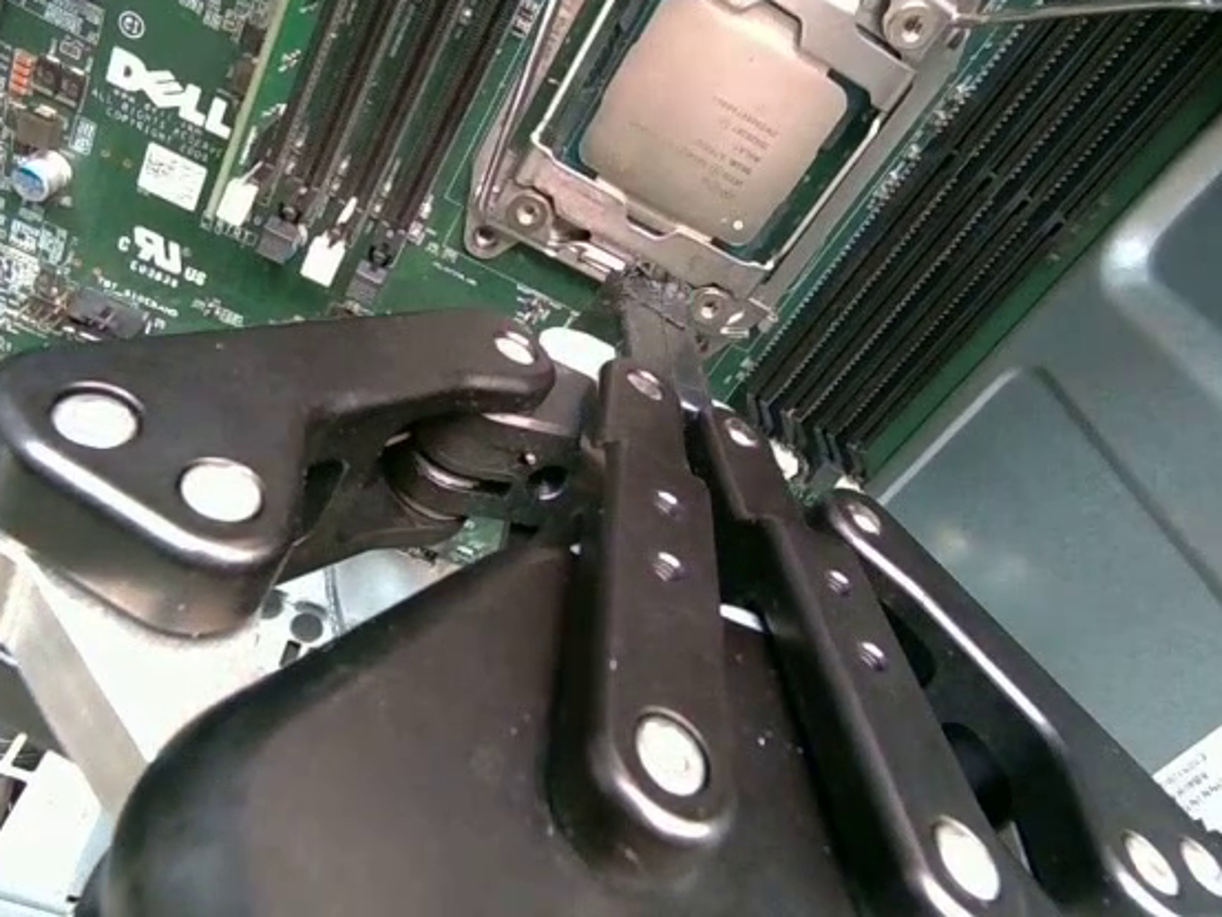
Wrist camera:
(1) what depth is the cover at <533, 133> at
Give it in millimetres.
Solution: ~177 mm.
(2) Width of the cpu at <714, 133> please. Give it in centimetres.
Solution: ~4.3 cm.
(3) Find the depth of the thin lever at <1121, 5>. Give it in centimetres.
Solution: ~13.0 cm.
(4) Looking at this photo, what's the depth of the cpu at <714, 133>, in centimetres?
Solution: ~17.3 cm.
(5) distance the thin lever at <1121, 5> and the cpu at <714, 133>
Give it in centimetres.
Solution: ~7.0 cm.
